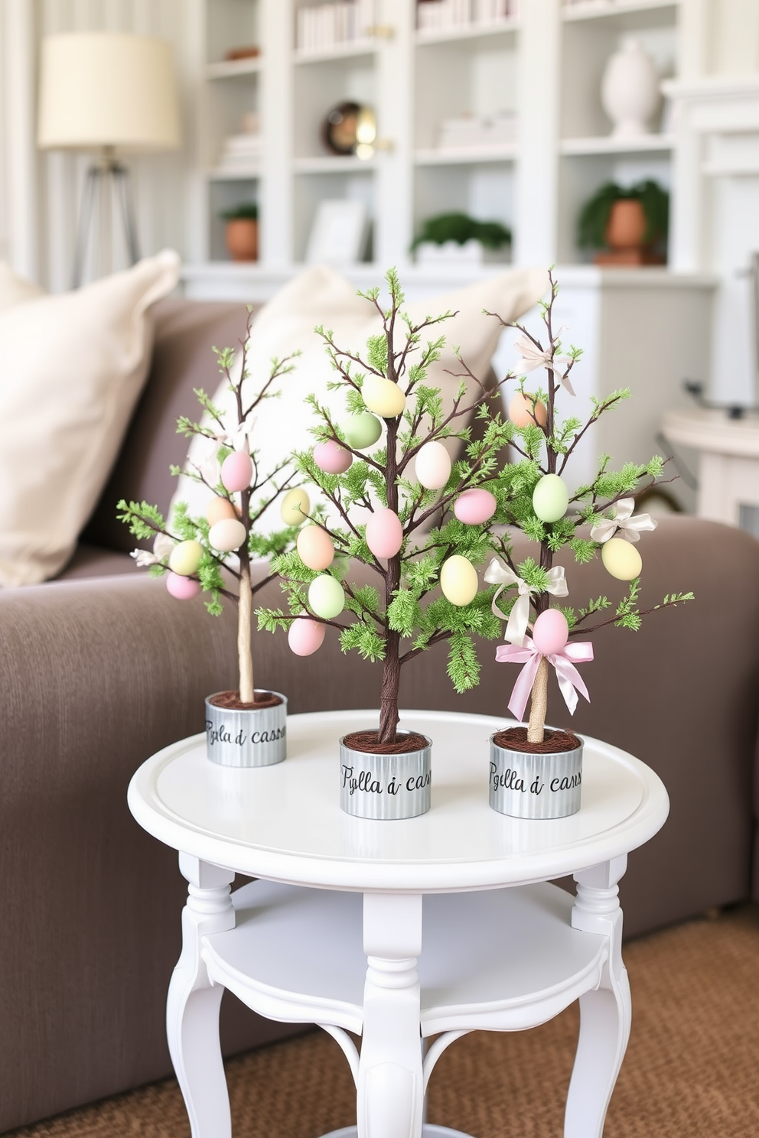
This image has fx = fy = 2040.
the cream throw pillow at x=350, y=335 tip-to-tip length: 0.5 metres
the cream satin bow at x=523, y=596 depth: 1.9 metres
